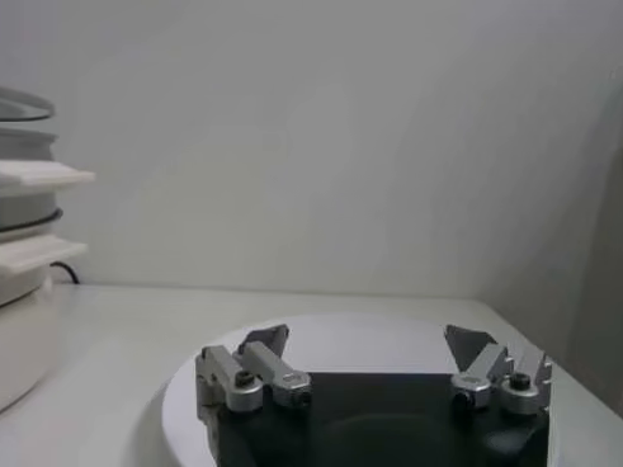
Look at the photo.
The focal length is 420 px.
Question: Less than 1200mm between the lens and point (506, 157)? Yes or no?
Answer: Yes.

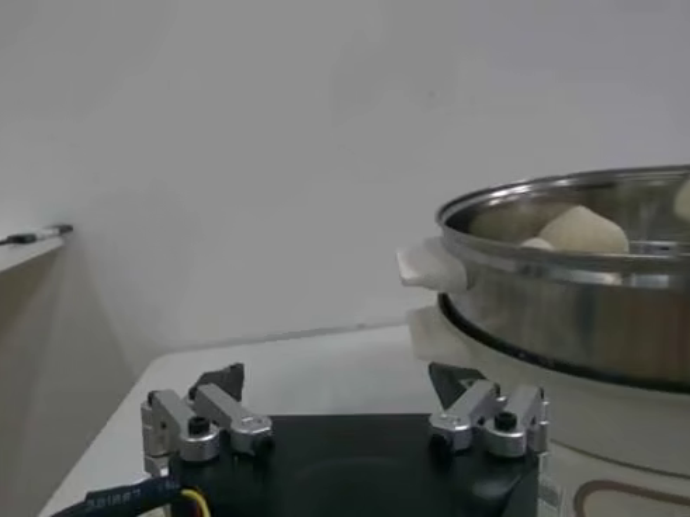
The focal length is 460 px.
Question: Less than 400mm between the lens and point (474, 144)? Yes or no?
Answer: No.

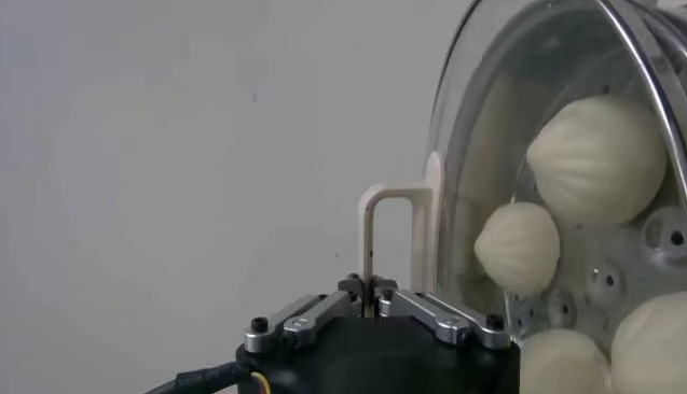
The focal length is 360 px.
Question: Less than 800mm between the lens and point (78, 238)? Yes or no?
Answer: Yes.

